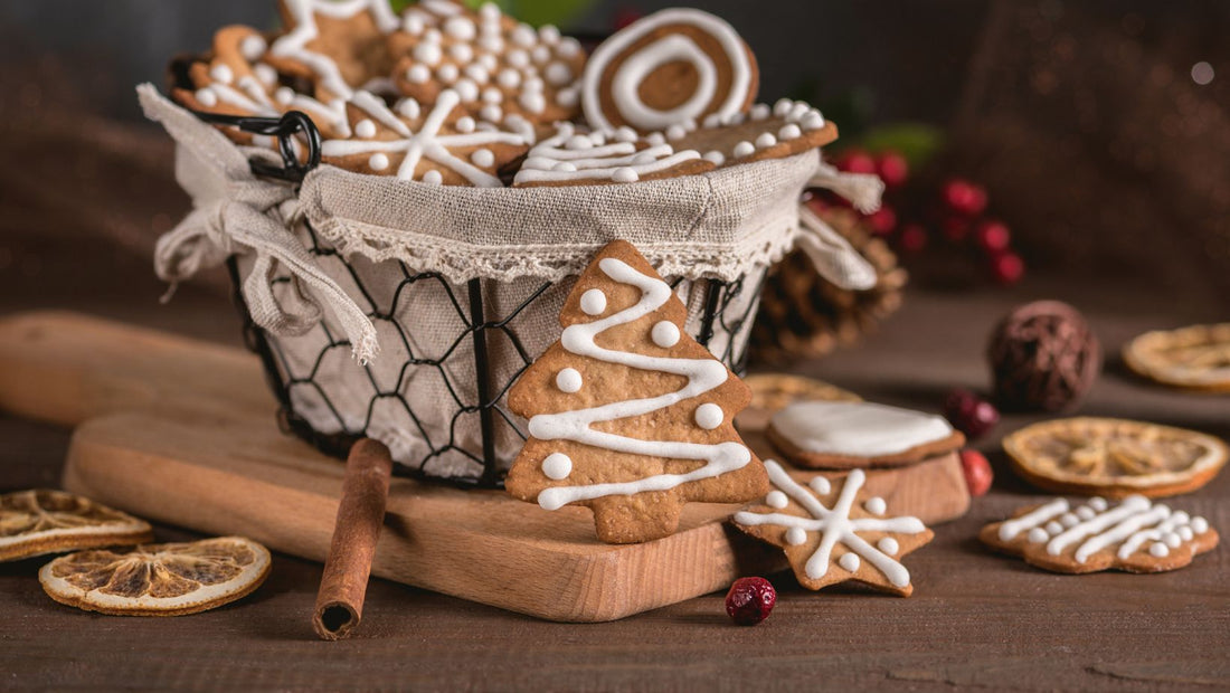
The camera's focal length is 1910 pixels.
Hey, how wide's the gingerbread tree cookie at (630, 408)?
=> 8.7 cm
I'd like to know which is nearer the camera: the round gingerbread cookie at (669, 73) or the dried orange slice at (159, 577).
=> The dried orange slice
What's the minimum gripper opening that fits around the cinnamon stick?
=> 1.2 cm
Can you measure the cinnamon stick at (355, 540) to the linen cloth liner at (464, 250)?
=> 9.5 cm
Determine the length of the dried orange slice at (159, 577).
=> 6.9 cm
